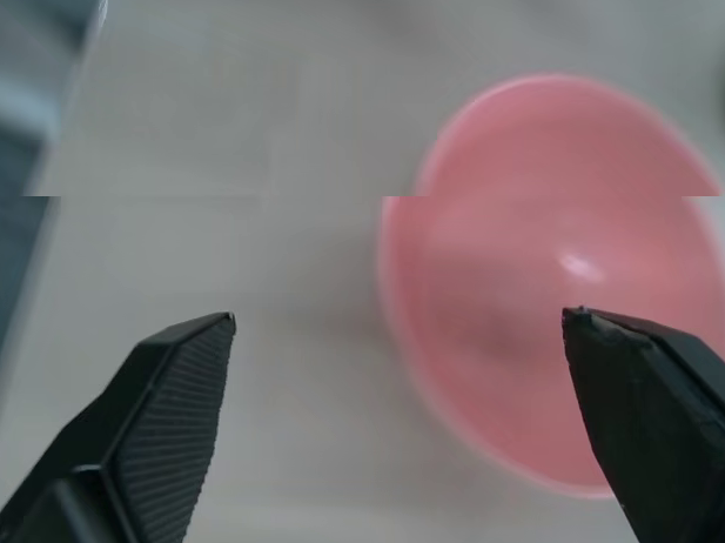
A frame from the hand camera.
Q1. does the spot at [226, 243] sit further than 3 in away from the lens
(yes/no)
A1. Yes.

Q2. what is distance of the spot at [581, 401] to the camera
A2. It's roughly 3.7 in from the lens.

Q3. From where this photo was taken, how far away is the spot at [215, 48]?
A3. Maybe 7.2 in.

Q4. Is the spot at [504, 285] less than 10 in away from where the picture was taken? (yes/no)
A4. Yes.

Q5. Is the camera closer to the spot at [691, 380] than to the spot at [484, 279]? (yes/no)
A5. Yes.

